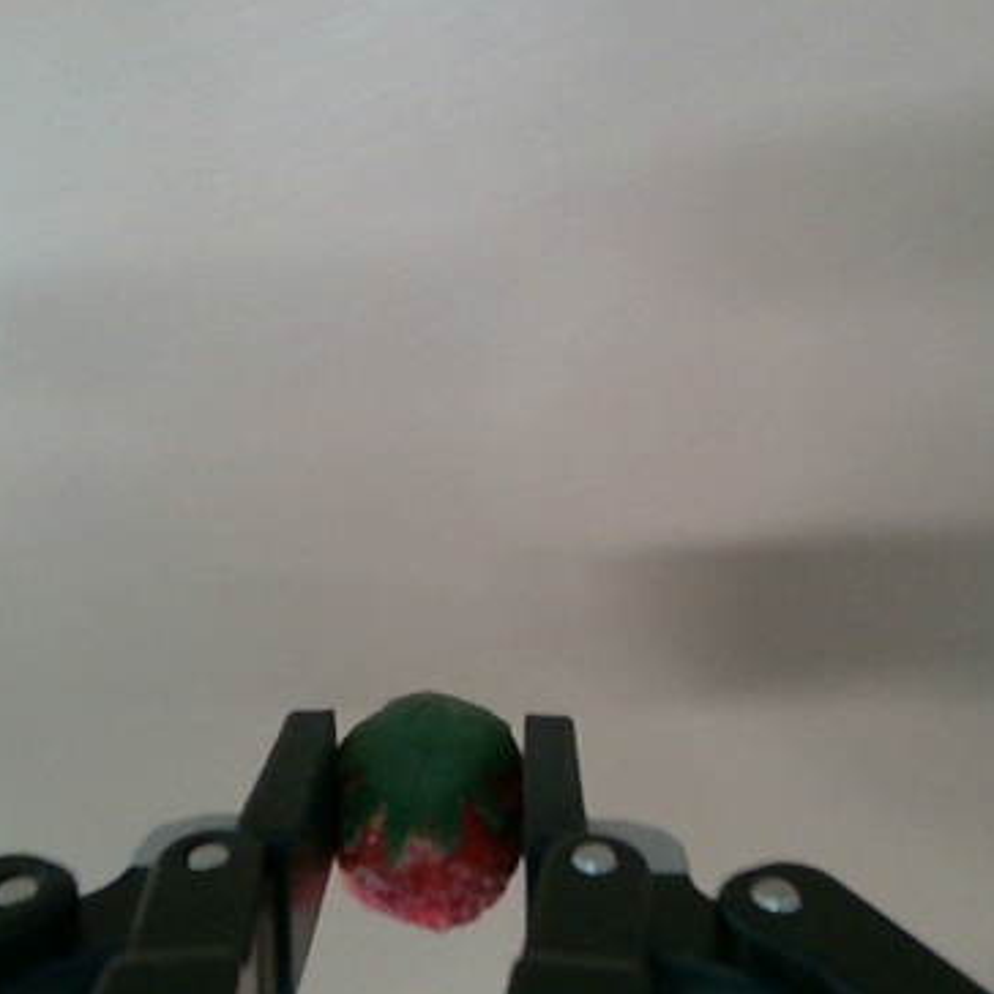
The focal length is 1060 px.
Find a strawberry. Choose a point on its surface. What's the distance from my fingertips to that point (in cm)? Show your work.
Where the fingertips would meet: at (434, 776), depth ~ 16.4 cm
Strawberry: at (432, 763), depth ~ 14.0 cm
Ahead = object depth - fingertip depth = 14.0 - 16.4 = -2.4 cm
Right of the fingertips ~ 0.1 cm
Down from the fingertips ~ -1.0 cm
Straight-line distance = sqrt(ahead**2 + right**2 + down**2) = sqrt((-2.4)**2 + 0.1**2 + (-1.0)**2) = 2.6 cm
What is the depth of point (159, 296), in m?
0.25
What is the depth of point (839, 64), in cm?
18.9
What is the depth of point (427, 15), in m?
0.21
